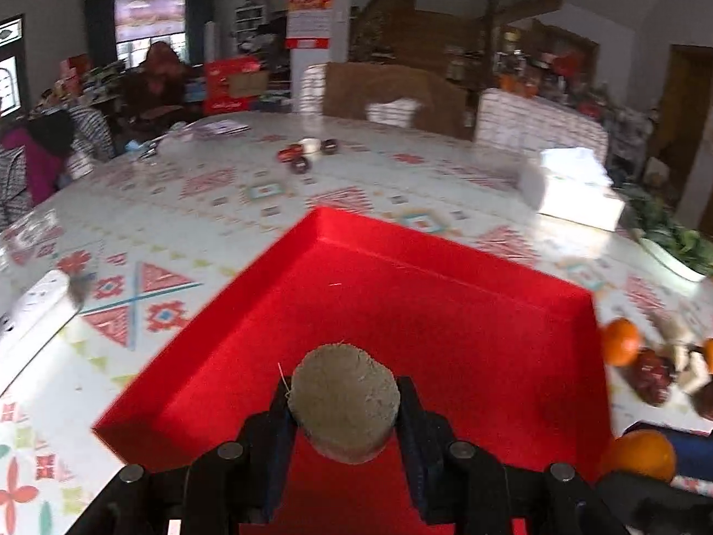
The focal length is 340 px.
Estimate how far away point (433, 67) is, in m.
2.904
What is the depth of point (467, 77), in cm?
263.3
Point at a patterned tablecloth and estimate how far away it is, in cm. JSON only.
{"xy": [217, 214], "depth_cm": 33.0}
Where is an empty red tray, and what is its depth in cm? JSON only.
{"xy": [435, 279], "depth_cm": 25.6}
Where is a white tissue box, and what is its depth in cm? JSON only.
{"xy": [573, 191], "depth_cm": 34.5}
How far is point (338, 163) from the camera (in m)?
0.451
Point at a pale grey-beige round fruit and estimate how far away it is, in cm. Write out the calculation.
Position in the image: (344, 402)
Opposite edges: (311, 445), (376, 360)
Size in pixels = sqrt((376 - 311)^2 + (445 - 360)^2) = 107 px
Physical size ≈ 3.3 cm
Distance from the camera = focal length * physical size / size in pixels = 340 * 3.3 / 107 = 10.5 cm
